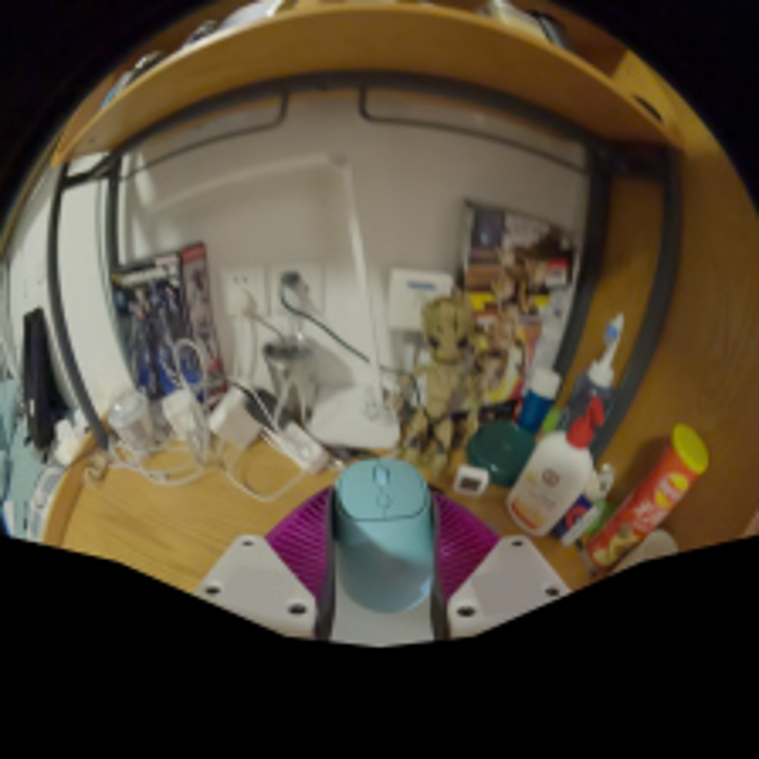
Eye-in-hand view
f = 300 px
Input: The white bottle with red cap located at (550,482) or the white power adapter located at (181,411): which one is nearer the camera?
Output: the white bottle with red cap
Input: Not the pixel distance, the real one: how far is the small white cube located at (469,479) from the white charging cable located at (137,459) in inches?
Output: 21.2 in
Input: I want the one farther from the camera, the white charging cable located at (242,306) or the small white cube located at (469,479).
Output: the white charging cable
